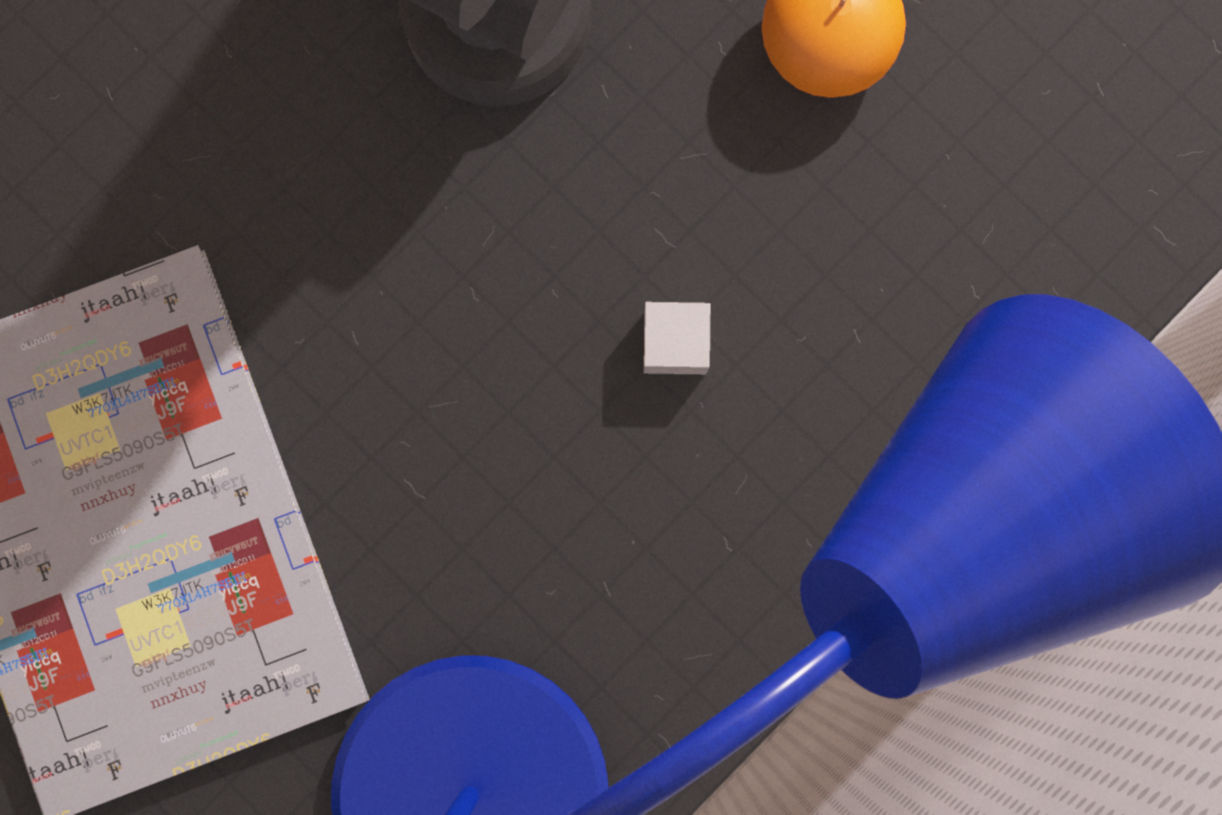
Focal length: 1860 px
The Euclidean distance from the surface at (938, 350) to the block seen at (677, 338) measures 5.2 inches.
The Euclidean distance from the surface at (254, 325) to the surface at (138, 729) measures 7.9 inches.
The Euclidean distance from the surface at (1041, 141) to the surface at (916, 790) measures 13.9 inches.
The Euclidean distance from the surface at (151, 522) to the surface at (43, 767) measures 4.9 inches.
